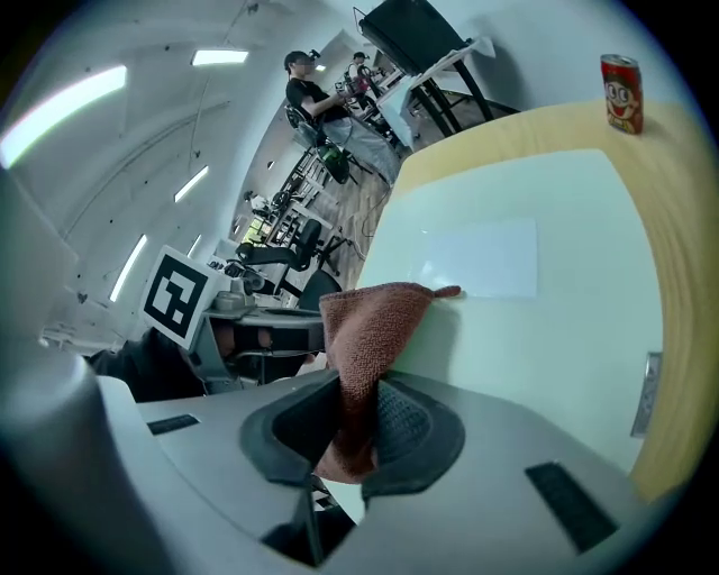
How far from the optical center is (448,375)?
0.338ft

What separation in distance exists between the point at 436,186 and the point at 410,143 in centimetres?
149.1

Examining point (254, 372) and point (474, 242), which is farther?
point (254, 372)

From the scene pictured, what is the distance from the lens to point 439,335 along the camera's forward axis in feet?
0.338

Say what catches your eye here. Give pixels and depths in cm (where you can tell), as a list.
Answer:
- board (539, 303)
- cloth (364, 325): 9.8 cm

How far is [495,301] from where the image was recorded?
0.082m

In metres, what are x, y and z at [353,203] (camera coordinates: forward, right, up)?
(2.406, -0.066, 1.197)

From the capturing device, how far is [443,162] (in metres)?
0.248

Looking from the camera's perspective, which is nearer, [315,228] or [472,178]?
[472,178]

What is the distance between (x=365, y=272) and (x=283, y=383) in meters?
0.140

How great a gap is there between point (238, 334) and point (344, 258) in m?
1.863

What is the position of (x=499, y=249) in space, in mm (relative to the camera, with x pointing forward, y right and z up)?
(89, 91, 22)

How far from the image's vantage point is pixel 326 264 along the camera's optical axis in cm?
220.3

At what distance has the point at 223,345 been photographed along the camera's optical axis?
0.115 metres

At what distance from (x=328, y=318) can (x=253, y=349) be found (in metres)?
0.080

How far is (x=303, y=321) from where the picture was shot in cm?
14.2

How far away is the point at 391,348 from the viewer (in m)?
0.092

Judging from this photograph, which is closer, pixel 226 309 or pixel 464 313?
pixel 464 313
